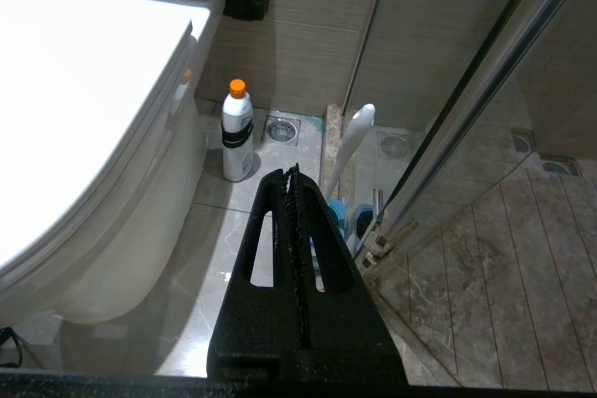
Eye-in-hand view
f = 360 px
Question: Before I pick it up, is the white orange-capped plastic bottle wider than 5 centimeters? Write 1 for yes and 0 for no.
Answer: 1

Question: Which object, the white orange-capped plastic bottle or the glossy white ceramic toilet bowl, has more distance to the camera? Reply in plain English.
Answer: I'd go with the white orange-capped plastic bottle.

